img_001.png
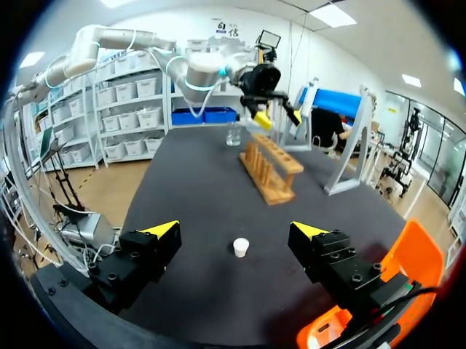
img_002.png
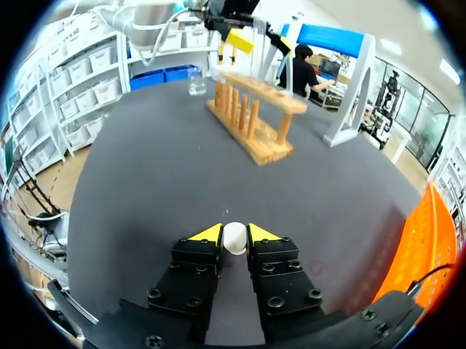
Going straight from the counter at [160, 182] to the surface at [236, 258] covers 13.1 cm.
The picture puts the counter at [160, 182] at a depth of 18.3 cm.
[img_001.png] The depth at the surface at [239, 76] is 35.8 cm.
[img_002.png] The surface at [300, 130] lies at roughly 30.5 cm from the camera.
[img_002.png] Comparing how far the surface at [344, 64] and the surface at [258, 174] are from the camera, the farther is the surface at [344, 64].
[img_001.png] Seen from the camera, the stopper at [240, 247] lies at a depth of 19.5 cm.
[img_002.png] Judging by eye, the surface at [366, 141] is 31.9 cm from the camera.
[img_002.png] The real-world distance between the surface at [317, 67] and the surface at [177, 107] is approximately 334.9 cm.
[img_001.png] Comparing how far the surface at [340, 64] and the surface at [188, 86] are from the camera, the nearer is the surface at [188, 86].
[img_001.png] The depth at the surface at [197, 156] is 50.6 cm.
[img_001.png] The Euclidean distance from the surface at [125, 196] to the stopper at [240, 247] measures 170.3 cm.
